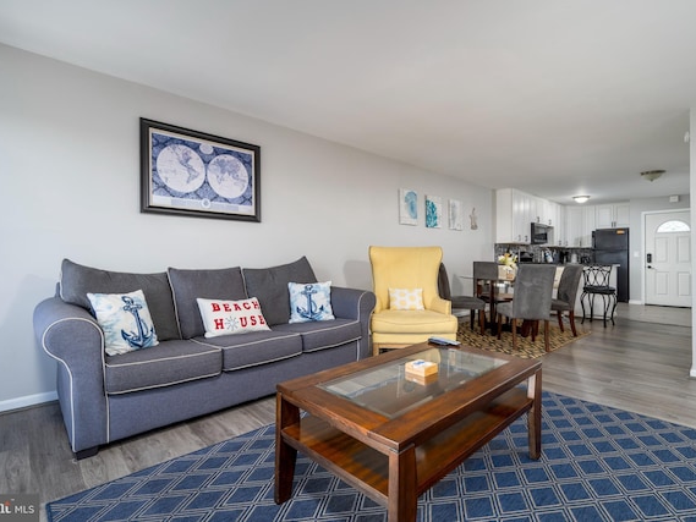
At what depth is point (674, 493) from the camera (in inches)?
62.2

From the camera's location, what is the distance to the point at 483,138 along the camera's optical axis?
158 inches

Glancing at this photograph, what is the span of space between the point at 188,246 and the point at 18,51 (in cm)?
162

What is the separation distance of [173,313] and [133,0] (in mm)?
1877

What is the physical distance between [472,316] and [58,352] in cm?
456

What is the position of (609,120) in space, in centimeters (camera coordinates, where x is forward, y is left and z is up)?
(349, -246, 132)

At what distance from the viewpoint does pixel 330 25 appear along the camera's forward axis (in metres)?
2.08

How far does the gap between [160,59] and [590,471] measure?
11.2ft

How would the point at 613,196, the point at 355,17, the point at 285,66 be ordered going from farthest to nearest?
the point at 613,196
the point at 285,66
the point at 355,17

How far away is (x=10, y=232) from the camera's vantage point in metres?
2.33

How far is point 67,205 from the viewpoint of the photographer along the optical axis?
2.51 meters

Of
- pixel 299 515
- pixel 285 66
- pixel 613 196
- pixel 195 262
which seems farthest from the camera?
pixel 613 196

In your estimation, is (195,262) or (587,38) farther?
(195,262)

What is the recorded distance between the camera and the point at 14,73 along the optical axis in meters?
2.34

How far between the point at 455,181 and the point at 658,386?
13.0 feet

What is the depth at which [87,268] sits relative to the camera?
2.33 meters

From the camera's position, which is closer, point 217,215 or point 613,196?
point 217,215

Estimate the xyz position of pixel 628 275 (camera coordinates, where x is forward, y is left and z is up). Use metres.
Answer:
(8.03, -6.07, -0.32)

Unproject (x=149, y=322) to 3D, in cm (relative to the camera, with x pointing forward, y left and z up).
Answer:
(233, 126, -39)

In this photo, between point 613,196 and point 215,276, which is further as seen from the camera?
point 613,196

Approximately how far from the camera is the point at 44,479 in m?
1.66

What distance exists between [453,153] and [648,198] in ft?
19.5

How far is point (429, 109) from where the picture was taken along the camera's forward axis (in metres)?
3.24
